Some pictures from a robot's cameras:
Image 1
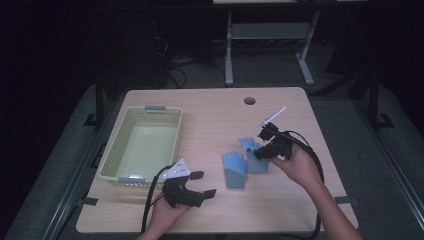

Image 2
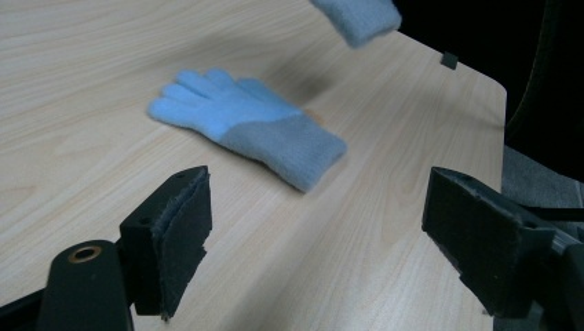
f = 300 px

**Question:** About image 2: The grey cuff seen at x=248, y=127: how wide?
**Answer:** 2.3 in

